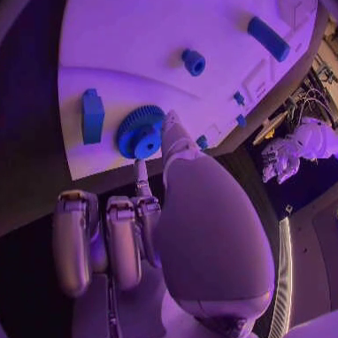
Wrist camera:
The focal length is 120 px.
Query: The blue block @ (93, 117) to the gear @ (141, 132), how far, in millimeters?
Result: 55 mm.
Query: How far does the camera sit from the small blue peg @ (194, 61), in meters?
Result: 0.060 m.
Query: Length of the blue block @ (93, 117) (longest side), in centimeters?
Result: 3.1 cm.
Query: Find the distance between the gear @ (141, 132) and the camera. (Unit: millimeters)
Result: 105 mm.
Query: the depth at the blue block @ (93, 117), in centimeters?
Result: 5.3 cm.
